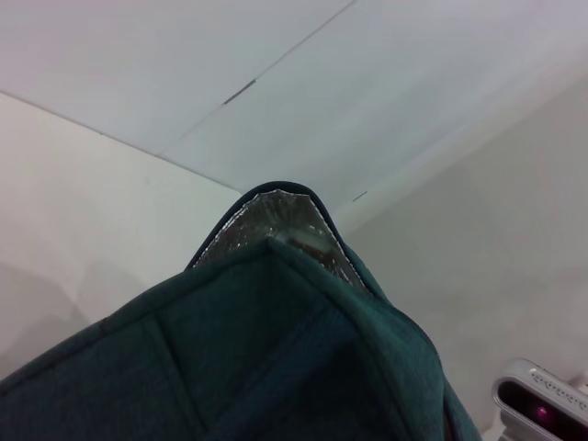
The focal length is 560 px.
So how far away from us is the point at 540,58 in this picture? Somewhere near 115.1 cm.
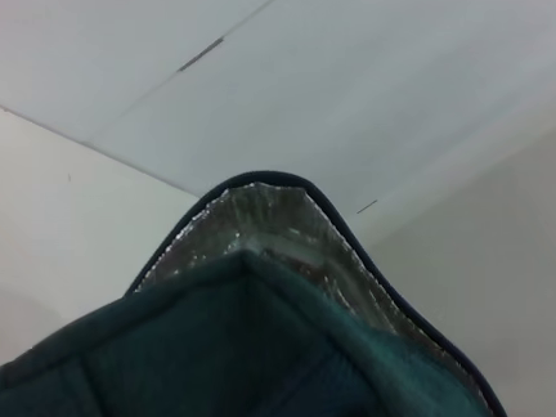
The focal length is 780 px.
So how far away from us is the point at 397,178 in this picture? Somewhere near 129.0 cm.
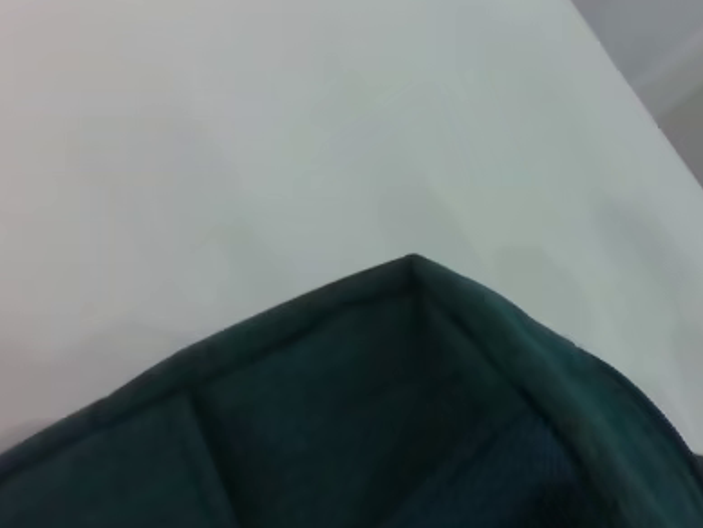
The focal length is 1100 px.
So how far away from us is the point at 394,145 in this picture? Somewhere near 58.3 cm.
